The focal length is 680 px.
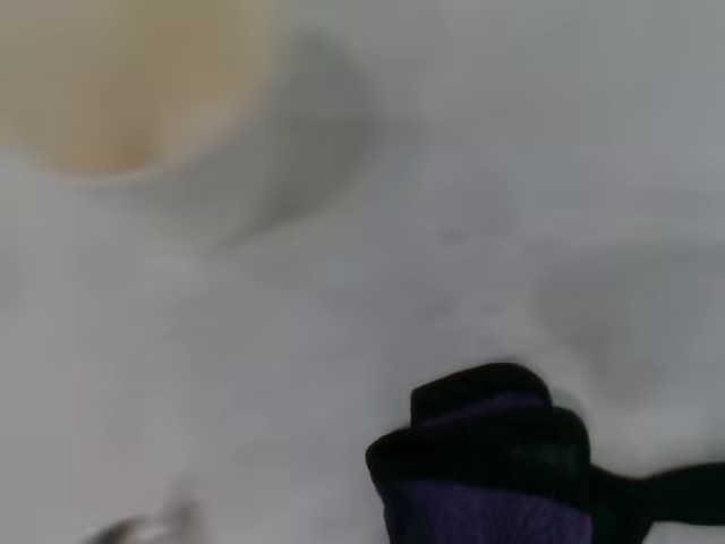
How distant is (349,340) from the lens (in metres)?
0.225

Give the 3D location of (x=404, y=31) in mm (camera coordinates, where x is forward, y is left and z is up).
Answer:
(255, -13, 90)

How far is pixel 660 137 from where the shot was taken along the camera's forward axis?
24.2 cm

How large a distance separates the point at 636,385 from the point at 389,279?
0.086m

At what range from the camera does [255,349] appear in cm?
22.4

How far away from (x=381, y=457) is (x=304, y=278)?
0.211ft

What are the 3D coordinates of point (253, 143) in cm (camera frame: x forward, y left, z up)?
(24.4, 4.2, 4.6)

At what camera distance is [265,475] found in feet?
0.700

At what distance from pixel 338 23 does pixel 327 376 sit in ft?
0.431

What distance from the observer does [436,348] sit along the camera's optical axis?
0.223 m

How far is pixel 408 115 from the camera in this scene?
24.6 centimetres

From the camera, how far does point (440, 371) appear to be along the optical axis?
221 millimetres

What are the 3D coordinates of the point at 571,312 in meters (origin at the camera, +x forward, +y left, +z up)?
(0.226, -0.066, -0.013)

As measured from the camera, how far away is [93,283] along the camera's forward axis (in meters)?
0.232

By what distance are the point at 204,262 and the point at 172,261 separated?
0.035 ft

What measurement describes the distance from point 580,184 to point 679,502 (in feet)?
0.347

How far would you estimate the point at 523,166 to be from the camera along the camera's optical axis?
0.240 meters

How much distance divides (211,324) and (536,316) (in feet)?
0.351
